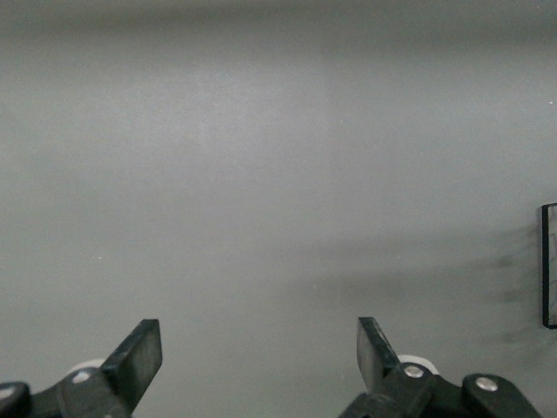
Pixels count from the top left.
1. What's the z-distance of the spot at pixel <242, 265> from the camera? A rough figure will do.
~24 inches
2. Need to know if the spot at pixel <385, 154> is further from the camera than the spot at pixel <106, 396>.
yes
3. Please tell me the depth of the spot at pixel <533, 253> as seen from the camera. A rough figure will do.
~23 inches
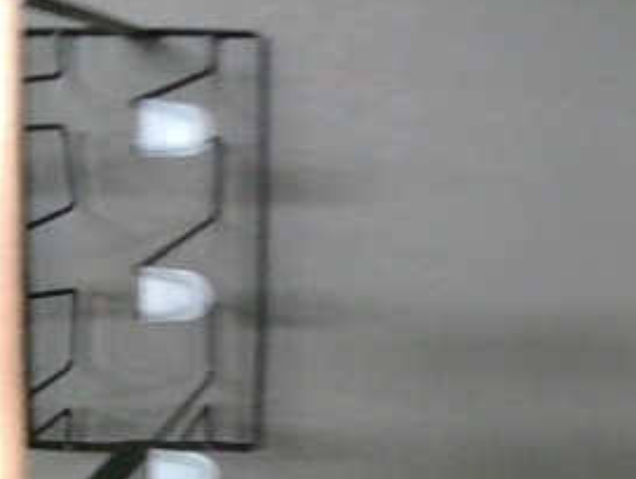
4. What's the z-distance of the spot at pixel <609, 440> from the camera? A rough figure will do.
~19 inches
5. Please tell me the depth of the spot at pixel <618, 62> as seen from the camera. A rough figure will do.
~19 inches
